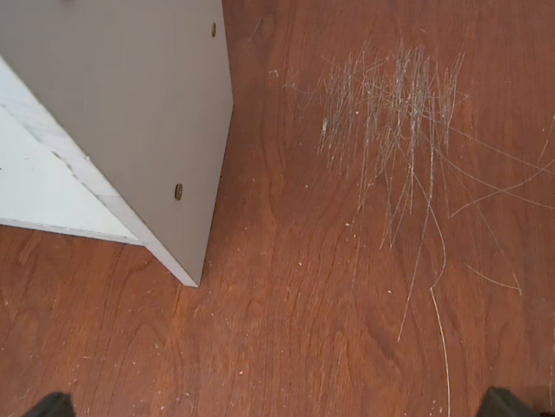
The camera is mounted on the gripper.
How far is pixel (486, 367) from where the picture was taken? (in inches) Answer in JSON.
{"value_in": 11.6}
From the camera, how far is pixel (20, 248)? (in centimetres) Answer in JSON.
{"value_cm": 31.6}
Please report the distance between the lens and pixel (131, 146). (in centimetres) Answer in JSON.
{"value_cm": 14.6}
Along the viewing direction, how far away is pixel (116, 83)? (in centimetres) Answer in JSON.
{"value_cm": 12.6}
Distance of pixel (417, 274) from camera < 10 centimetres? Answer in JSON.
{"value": false}
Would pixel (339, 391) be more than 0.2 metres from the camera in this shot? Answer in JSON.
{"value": true}
